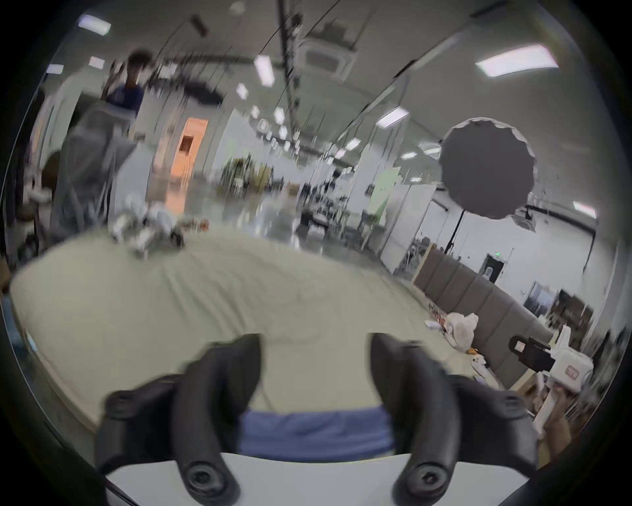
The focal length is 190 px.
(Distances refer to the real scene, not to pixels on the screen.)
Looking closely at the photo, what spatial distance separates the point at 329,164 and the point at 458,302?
7.276 metres

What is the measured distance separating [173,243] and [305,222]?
370.8 centimetres

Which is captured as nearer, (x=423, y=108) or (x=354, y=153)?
(x=423, y=108)

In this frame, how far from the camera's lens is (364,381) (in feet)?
1.330

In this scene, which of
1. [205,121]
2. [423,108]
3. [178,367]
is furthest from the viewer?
[205,121]

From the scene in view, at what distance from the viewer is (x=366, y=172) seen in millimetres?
5711

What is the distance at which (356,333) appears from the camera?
0.596m

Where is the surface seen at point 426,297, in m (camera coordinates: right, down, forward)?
(0.798, 0.323, 1.176)

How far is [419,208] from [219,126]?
689.9 cm

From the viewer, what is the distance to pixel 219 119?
16.465 ft

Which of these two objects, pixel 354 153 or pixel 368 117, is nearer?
pixel 368 117

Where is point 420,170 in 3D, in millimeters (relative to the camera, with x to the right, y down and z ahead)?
(4427, -3535, 6647)

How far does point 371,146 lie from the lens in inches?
216.82

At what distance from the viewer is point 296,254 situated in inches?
42.68

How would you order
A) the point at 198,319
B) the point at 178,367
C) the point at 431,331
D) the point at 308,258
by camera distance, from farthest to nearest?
the point at 308,258 → the point at 431,331 → the point at 198,319 → the point at 178,367

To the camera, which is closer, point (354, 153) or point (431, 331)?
point (431, 331)

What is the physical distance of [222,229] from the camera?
3.273 feet

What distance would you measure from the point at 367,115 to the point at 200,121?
6.217 metres

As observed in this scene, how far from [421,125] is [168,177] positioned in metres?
9.002

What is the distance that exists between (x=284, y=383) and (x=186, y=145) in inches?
310.94

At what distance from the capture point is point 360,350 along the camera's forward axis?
51.8 cm

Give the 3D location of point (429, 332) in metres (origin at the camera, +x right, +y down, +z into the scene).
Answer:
(0.555, 0.391, 0.756)

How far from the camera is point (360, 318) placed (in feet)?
2.287
